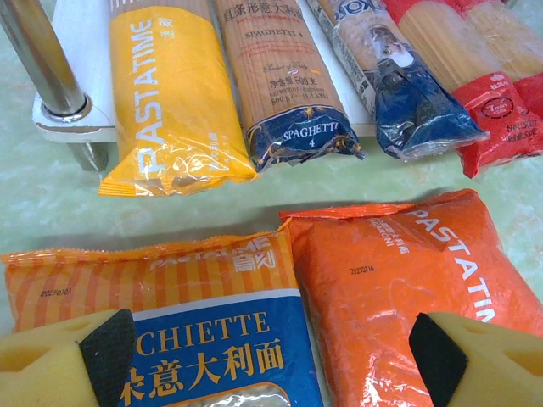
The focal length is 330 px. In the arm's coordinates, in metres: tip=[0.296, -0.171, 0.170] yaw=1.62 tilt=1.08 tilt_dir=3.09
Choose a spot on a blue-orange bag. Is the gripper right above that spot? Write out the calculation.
Blue-orange bag: pixel (204, 338)
Going straight down, the gripper lands at: (240, 355)
Error right in the image ≈ -0.020 m
Error up in the image ≈ 0.007 m
Image right, in the arm's axes = (cos(yaw), sin(yaw)) = (cos(1.62), sin(1.62)) = (-0.049, 0.999)
Image up, in the arm's axes = (-sin(yaw), cos(yaw)) = (-0.999, -0.049)
Move = error right × image right + error up × image up = -0.020 × (-0.049, 0.999) + 0.007 × (-0.999, -0.049) = (-0.006, -0.020) m
New position = tip + move = (0.296, -0.171) + (-0.006, -0.020) = (0.290, -0.191) m
Length of the move = √((-0.006)² + (-0.020)²) = 0.021 m
Lined up (within 0.02 m)? 0.021 ≥ 0.02, so no
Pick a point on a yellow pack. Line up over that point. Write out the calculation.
Yellow pack: pixel (170, 93)
Going straight down, the gripper lands at: (240, 355)
Error right in the image ≈ -0.057 m
Error up in the image ≈ 0.138 m
Image right, in the arm's axes = (cos(yaw), sin(yaw)) = (cos(1.62), sin(1.62)) = (-0.049, 0.999)
Image up, in the arm's axes = (-sin(yaw), cos(yaw)) = (-0.999, -0.049)
Move = error right × image right + error up × image up = -0.057 × (-0.049, 0.999) + 0.138 × (-0.999, -0.049) = (-0.135, -0.064) m
New position = tip + move = (0.296, -0.171) + (-0.135, -0.064) = (0.161, -0.235) m
Length of the move = √((-0.135)² + (-0.064)²) = 0.149 m
Lined up before moving (within 0.02 m)? 0.149 ≥ 0.02, so no
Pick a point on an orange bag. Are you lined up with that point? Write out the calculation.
Orange bag: pixel (399, 280)
Going straight down, the gripper lands at: (240, 355)
Error right in the image ≈ 0.104 m
Error up in the image ≈ 0.050 m
Image right, in the arm's axes = (cos(yaw), sin(yaw)) = (cos(1.62), sin(1.62)) = (-0.049, 0.999)
Image up, in the arm's axes = (-sin(yaw), cos(yaw)) = (-0.999, -0.049)
Move = error right × image right + error up × image up = 0.104 × (-0.049, 0.999) + 0.050 × (-0.999, -0.049) = (-0.055, 0.101) m
New position = tip + move = (0.296, -0.171) + (-0.055, 0.101) = (0.241, -0.070) m
Length of the move = √((-0.055)² + 0.101²) = 0.115 m
Lined up (within 0.02 m)? 0.115 ≥ 0.02, so no
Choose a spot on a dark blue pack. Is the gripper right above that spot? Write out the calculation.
Dark blue pack: pixel (281, 75)
Going straight down, the gripper lands at: (240, 355)
Error right in the image ≈ 0.011 m
Error up in the image ≈ 0.172 m
Image right, in the arm's axes = (cos(yaw), sin(yaw)) = (cos(1.62), sin(1.62)) = (-0.049, 0.999)
Image up, in the arm's axes = (-sin(yaw), cos(yaw)) = (-0.999, -0.049)
Move = error right × image right + error up × image up = 0.011 × (-0.049, 0.999) + 0.172 × (-0.999, -0.049) = (-0.172, 0.003) m
New position = tip + move = (0.296, -0.171) + (-0.172, 0.003) = (0.124, -0.168) m
Length of the move = √((-0.172)² + 0.003²) = 0.172 m
Lined up (within 0.02 m)? 0.172 ≥ 0.02, so no
